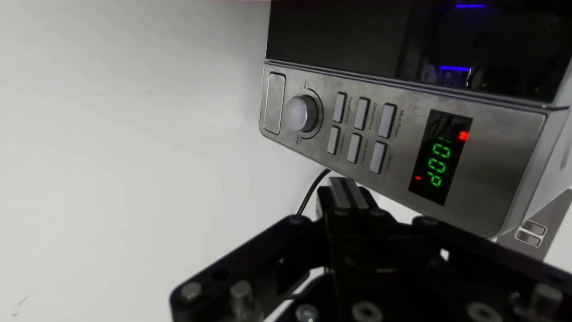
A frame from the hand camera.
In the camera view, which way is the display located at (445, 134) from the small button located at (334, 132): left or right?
right
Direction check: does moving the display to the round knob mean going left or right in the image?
left
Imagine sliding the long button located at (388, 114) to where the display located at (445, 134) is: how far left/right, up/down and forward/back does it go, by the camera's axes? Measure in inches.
right 1.0 in, then down 0.6 in, then back 1.1 in
